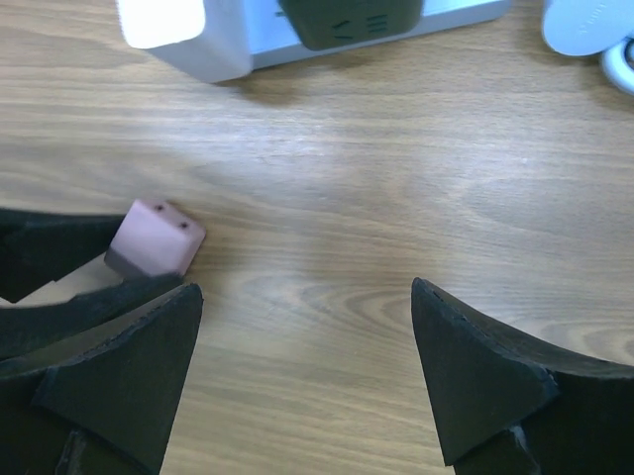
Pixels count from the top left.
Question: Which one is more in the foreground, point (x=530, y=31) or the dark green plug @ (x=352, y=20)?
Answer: the dark green plug @ (x=352, y=20)

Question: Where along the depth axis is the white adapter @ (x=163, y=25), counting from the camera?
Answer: 145 mm

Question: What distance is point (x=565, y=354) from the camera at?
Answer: 80 mm

